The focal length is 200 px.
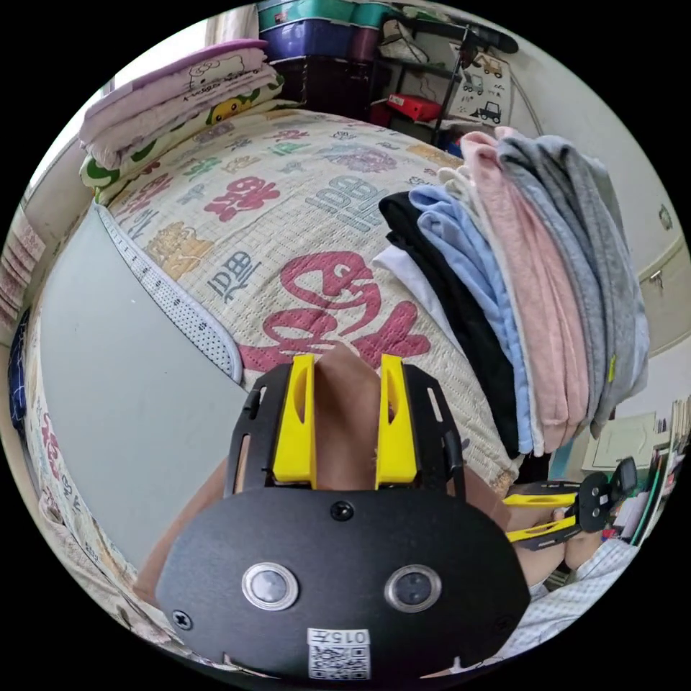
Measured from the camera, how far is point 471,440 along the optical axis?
0.908 feet

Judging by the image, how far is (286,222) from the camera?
35.2cm

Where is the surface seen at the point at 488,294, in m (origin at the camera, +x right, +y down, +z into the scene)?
(0.217, -0.090, 0.259)

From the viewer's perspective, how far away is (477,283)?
10.26 inches

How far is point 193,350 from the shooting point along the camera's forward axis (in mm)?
244

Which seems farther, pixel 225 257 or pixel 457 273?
pixel 225 257

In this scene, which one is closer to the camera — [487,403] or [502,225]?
[502,225]

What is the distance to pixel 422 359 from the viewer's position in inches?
12.12

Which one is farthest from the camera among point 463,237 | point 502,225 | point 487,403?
point 487,403

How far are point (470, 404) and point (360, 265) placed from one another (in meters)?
0.305

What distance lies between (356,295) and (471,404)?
0.874 ft

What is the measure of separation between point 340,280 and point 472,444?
35.2 centimetres

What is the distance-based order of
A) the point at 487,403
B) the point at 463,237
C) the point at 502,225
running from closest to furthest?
the point at 502,225
the point at 463,237
the point at 487,403

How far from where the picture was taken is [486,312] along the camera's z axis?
0.862ft

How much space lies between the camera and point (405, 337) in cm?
31.4

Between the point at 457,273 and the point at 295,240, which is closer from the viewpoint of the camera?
the point at 457,273

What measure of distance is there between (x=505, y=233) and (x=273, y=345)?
0.355m

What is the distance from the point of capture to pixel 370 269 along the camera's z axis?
1.113ft

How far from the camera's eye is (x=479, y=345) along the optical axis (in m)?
0.295

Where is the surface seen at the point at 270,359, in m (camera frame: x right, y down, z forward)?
(-0.106, 0.010, 0.266)

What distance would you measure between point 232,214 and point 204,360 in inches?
13.44

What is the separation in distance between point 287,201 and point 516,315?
1.649 feet

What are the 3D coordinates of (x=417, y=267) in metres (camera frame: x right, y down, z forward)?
(0.119, -0.145, 0.315)
